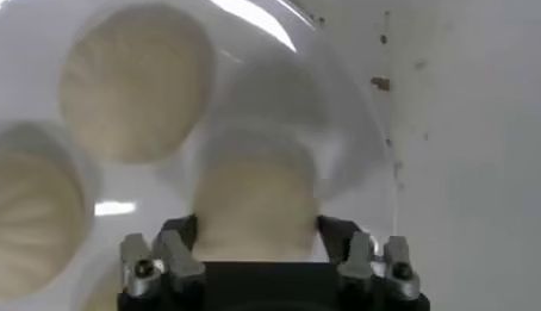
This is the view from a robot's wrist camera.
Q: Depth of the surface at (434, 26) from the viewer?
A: 26.1 centimeters
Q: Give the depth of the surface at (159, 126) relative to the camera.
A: 21.4 centimeters
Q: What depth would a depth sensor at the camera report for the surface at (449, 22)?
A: 26.3 centimeters
